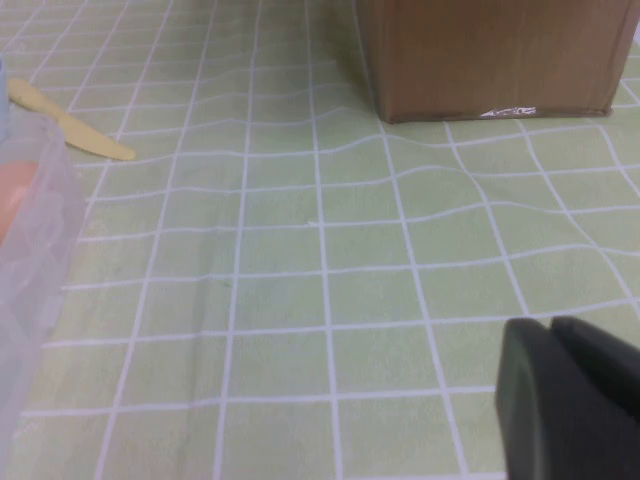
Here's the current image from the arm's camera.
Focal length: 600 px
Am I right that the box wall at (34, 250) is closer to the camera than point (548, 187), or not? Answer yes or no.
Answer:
yes
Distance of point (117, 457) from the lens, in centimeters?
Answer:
Estimated at 24.8 cm.
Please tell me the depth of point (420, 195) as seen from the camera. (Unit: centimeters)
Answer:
Close to 36.5 cm.
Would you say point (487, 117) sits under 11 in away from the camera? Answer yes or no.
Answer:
no
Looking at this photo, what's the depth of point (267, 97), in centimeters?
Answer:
It's about 46.8 cm away.
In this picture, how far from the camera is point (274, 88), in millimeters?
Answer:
Somewhere near 479 mm.
